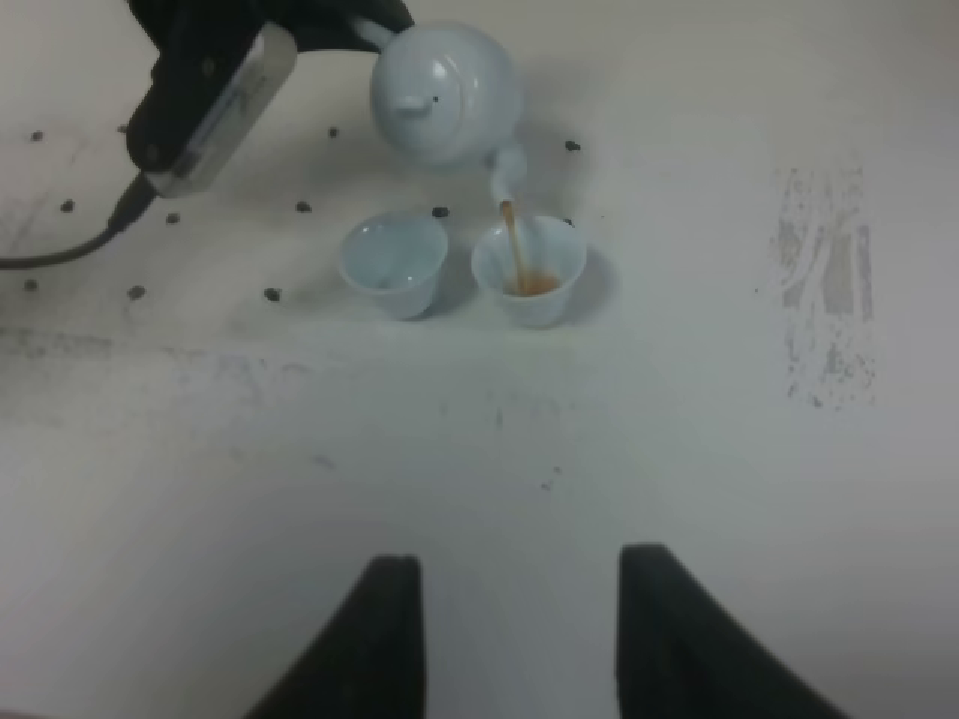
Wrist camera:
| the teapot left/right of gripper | left |
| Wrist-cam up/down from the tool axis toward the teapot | up |
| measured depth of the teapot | 39 centimeters |
